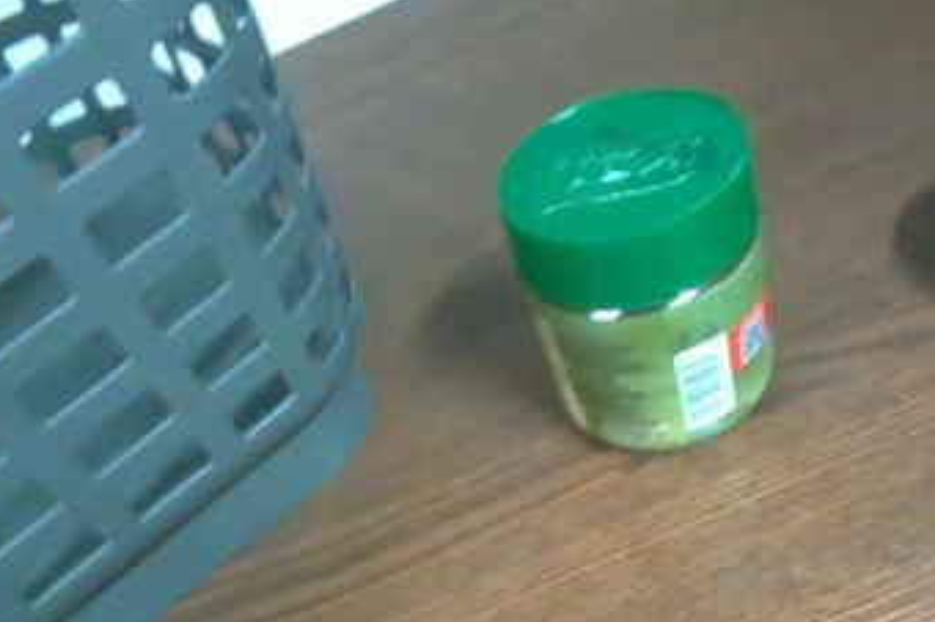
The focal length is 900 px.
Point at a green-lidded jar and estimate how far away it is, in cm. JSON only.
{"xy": [628, 199], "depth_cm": 22.1}
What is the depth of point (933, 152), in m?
0.32
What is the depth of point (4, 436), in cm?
22.2
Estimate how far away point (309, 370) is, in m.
0.27
